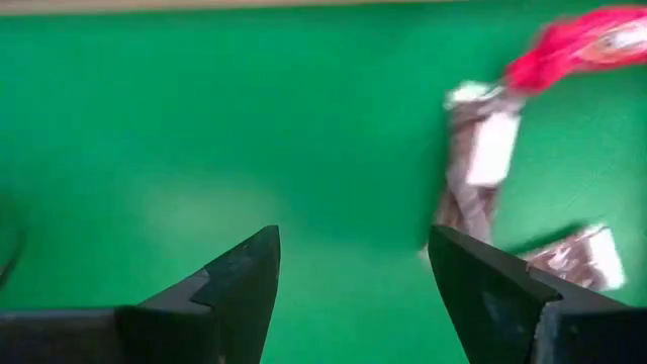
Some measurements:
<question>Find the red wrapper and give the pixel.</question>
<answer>[576, 46]</answer>
